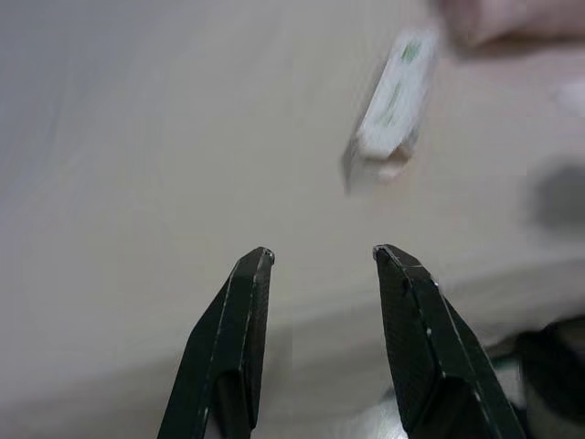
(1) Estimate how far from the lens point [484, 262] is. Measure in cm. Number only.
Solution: 24.4
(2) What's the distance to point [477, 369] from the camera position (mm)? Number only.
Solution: 65
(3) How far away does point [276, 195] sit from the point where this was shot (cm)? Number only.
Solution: 28.5
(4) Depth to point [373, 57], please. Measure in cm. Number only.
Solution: 35.4
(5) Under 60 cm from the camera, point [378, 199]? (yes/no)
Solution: Yes
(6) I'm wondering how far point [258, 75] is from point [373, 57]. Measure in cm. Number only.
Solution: 11.4
